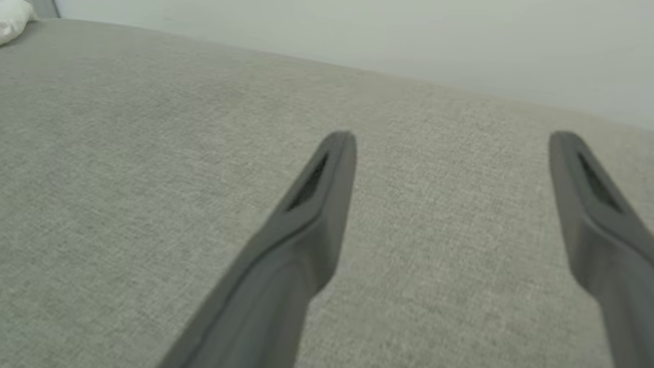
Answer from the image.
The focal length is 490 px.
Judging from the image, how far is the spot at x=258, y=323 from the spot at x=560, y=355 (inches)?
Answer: 4.7
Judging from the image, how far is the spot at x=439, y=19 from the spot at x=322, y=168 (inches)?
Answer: 18.0
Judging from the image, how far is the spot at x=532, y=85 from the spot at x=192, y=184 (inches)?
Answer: 14.6
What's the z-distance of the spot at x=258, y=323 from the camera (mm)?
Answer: 75
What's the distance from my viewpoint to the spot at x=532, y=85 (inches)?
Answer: 18.8
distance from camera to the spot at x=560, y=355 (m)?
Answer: 0.151
